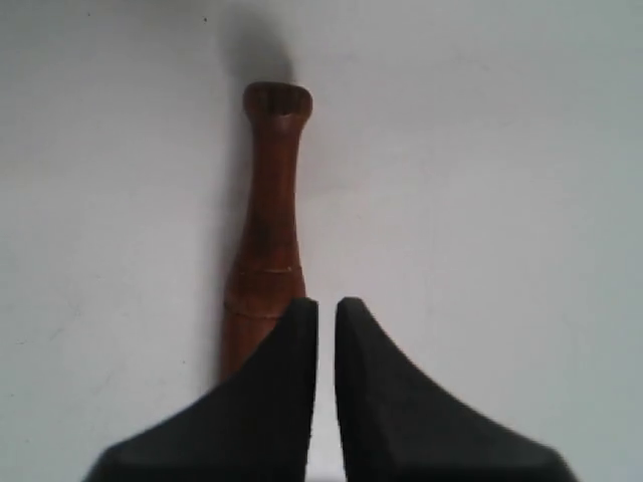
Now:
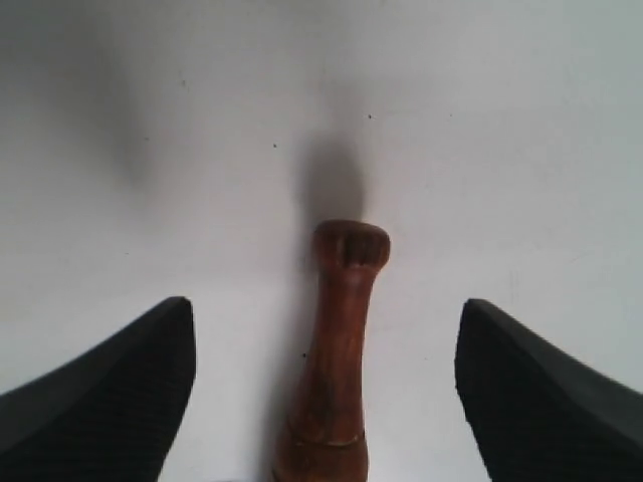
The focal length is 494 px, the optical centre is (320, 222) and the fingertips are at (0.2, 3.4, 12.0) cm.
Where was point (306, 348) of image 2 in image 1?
[245, 202]
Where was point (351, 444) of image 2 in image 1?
[286, 272]
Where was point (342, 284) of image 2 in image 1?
[270, 132]
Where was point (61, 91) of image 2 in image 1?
out of view
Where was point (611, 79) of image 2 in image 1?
out of view
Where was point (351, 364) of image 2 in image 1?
[284, 202]
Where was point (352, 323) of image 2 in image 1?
[282, 166]
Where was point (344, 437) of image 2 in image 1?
[279, 265]
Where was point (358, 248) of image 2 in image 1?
[279, 98]
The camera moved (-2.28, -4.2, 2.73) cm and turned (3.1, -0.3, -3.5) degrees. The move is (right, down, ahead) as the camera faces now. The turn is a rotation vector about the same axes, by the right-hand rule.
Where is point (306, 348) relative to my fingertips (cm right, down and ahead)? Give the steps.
Same point in image 1: (245, 202)
Lens distortion: small
With the camera's turn undone = (245, 202) rotated by (-3.1, 0.3, 3.5) degrees = (248, 224)
Disparity in y = 224 - 348 = -124 px
Pixels from centre = 224 - 222 = 2 px
Depth = (focal length * move down - pixels from centre * move ahead) / disparity = (494 * (-4.2) - 2 * 2.73) / (-124) = (-2074.8 - 5.46) / (-124) = -2080.26 / (-124) = 16.8 cm
Right of the camera = (x - centre x) * depth / focal length = (306 - 320) * 16.8 / 494 = -0.5 cm
Down from the camera = (y - centre y) * depth / focal length = (348 - 222) * 16.8 / 494 = 4.3 cm
Offset = (right, down, depth) - fingertips = (-0.5, 4.3, 16.8) - (0.2, 3.4, 12.0) = (-0.7, 0.9, 4.8) cm
Between the fingers? no
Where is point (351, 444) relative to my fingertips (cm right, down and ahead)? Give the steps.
Same point in image 1: (286, 272)
Lens distortion: small
With the camera's turn undone = (286, 272) rotated by (-3.1, 0.3, 3.5) degrees = (285, 297)
Disparity in y = 297 - 444 = -147 px
Pixels from centre = 297 - 222 = 75 px
Depth = (focal length * move down - pixels from centre * move ahead) / disparity = (494 * (-4.2) - 75 * 2.73) / (-147) = (-2074.8 - 204.75) / (-147) = -2279.55 / (-147) = 15.5 cm
Right of the camera = (x - centre x) * depth / focal length = (351 - 320) * 15.5 / 494 = 1.0 cm
Down from the camera = (y - centre y) * depth / focal length = (444 - 222) * 15.5 / 494 = 7.0 cm
Offset = (right, down, depth) - fingertips = (1.0, 7.0, 15.5) - (0.2, 3.4, 12.0) = (0.8, 3.6, 3.5) cm
Between the fingers? no
